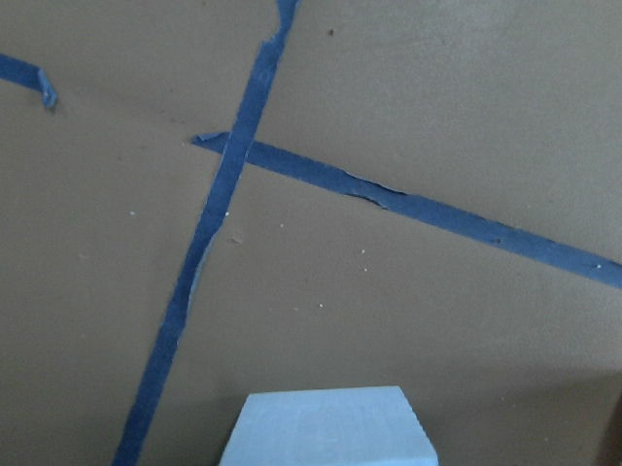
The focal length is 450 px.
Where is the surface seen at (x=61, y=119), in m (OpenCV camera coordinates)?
(-0.104, -0.047, 0.187)

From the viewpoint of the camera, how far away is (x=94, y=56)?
0.614ft

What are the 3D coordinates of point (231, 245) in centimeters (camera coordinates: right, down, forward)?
(-3.3, 0.6, 18.5)

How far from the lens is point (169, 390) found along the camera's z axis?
18.4 centimetres

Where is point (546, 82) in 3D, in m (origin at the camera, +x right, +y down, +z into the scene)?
(0.096, -0.061, 0.183)

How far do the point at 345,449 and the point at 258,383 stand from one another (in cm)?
6.3

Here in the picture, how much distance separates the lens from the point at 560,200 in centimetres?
18.2

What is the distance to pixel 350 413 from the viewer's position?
15.6 centimetres

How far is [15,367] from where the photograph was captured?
186 millimetres

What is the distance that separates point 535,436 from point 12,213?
0.233 meters

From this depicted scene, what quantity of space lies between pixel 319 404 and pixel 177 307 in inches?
2.72

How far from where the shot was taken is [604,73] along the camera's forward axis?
0.183 metres

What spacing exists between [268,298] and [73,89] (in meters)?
0.119

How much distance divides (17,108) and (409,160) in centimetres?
16.5

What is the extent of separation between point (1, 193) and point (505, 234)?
8.24 inches

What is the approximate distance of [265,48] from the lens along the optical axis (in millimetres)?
186

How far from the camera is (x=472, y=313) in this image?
18.2 cm

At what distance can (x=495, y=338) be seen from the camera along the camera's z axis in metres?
0.182
